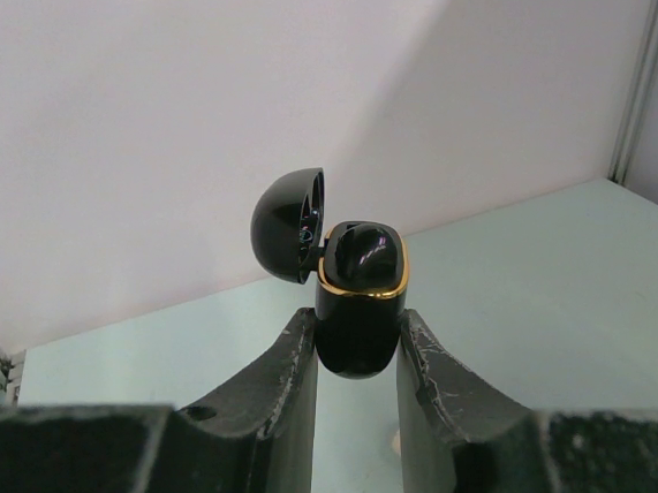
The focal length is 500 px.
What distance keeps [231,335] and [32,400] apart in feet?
0.852

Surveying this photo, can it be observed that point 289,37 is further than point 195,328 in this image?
No

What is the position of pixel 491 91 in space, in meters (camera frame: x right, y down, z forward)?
(0.276, -0.263, 0.825)

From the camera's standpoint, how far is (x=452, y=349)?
65.9 cm

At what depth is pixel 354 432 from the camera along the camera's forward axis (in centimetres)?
57.0

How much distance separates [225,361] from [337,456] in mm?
219

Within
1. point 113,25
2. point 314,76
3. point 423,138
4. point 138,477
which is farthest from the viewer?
point 423,138

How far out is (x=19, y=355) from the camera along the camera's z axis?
2.490 feet

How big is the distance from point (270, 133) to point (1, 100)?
318 millimetres

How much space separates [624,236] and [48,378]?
0.930m

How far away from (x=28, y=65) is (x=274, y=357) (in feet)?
2.076

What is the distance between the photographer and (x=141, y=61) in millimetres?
628

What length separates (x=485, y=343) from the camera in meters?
0.664

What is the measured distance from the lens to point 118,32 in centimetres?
60.5

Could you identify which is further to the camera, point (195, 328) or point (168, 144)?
point (195, 328)

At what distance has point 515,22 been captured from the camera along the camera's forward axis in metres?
0.778

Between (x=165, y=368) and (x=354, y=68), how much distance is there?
49.8cm

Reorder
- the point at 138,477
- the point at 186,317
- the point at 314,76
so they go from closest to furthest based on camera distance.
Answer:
the point at 138,477 → the point at 314,76 → the point at 186,317

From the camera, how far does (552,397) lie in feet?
1.900

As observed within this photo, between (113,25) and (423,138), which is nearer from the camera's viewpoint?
(113,25)

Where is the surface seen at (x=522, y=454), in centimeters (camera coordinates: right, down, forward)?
(1.5, 1.6, 3.6)

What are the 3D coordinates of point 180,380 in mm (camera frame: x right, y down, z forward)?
(-195, 178, 667)

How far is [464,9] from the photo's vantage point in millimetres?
738
